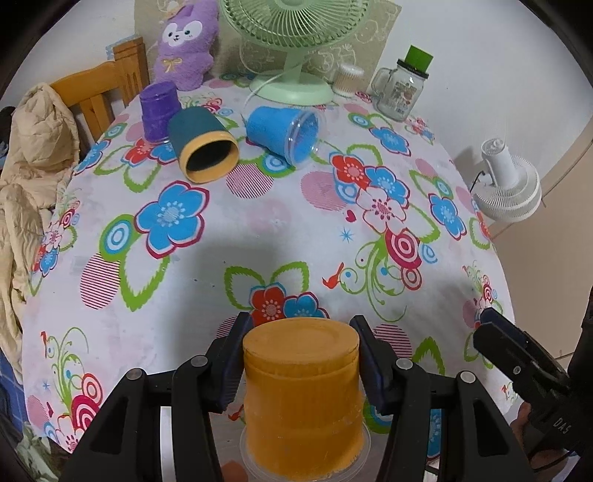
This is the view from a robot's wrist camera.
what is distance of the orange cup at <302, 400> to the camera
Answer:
0.077 metres
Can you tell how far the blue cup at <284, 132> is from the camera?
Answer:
0.218 metres
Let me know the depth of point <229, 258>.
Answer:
0.202 metres
